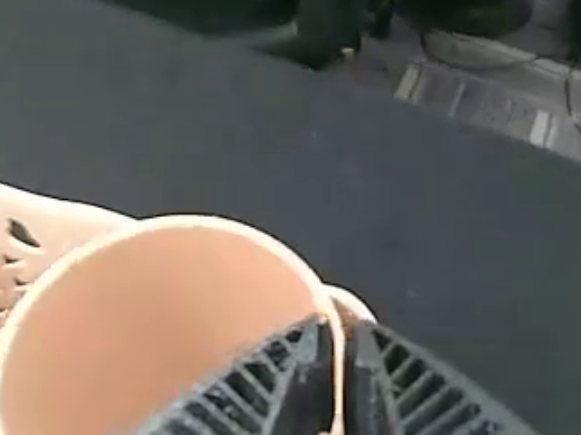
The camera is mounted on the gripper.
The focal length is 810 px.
When the surface at column 202, row 195 and the surface at column 174, row 426 are compared by camera distance, the farther is the surface at column 202, row 195.
Along the camera's viewing axis, the surface at column 9, row 221 is 24 cm out.
Looking through the camera, the surface at column 231, row 47 is about 42 cm away.
Looking through the camera, the surface at column 255, row 134 is about 40 cm away.
In this image, the depth of the surface at column 242, row 186 is roughly 39 cm.
In this image, the depth of the surface at column 69, row 125 is roughly 40 cm.
